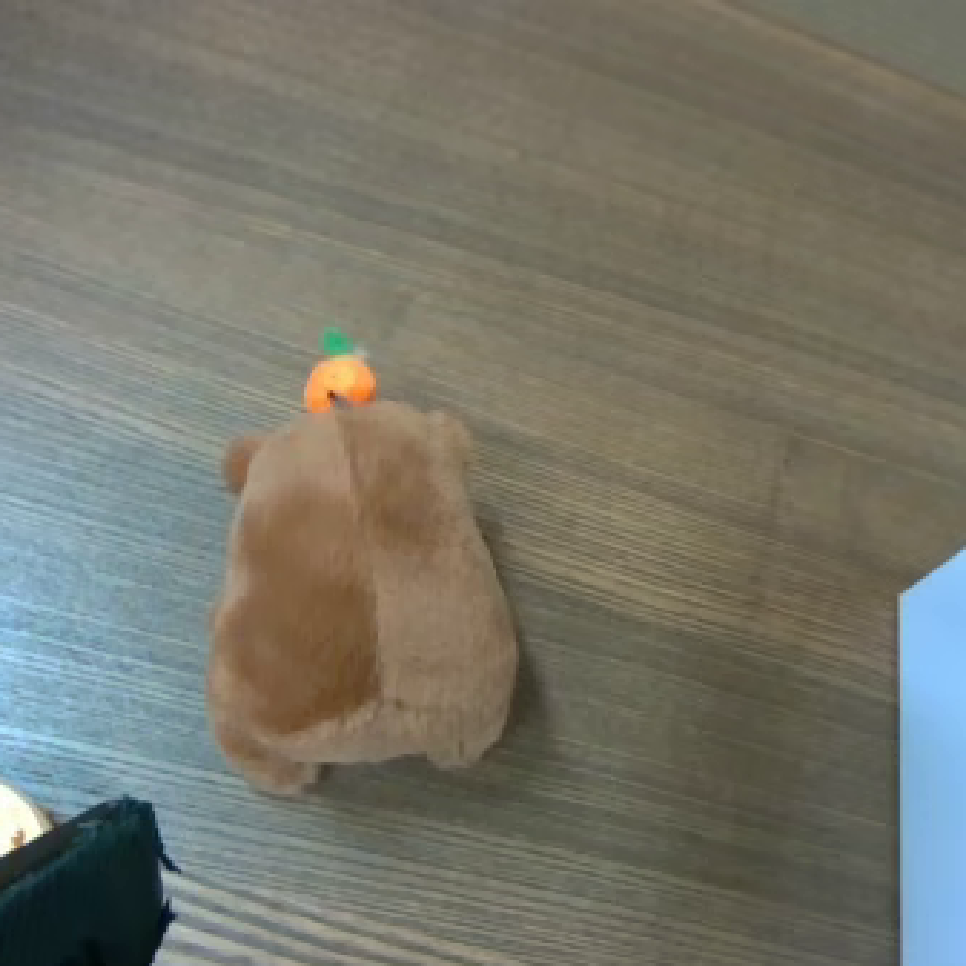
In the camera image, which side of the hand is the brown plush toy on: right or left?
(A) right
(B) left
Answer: B
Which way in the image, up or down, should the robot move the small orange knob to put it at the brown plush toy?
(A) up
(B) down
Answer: B
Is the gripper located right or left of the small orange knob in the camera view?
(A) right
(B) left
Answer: A
